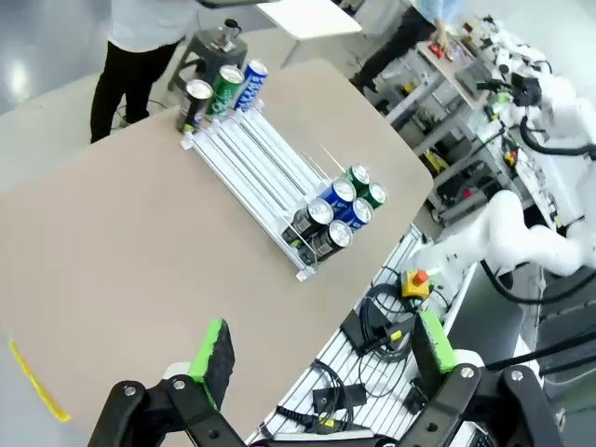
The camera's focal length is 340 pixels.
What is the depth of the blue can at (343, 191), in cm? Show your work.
Actual size ≈ 5.7 cm
Opposite edges: (329, 203), (352, 185)
Size in pixels = sqrt((352 - 329)^2 + (203 - 185)^2) = 29 px
Distance = focal length * actual size / size in pixels = 340 * 5.7 / 29 = 66.8 cm
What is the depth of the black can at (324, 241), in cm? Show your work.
Actual size ≈ 4.8 cm
Opposite edges: (317, 232), (333, 253)
Size in pixels = sqrt((333 - 317)^2 + (253 - 232)^2) = 26 px
Distance = focal length * actual size / size in pixels = 340 * 4.8 / 26 = 62.8 cm
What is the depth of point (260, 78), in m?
0.698
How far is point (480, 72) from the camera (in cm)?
219.5
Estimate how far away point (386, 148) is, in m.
1.035
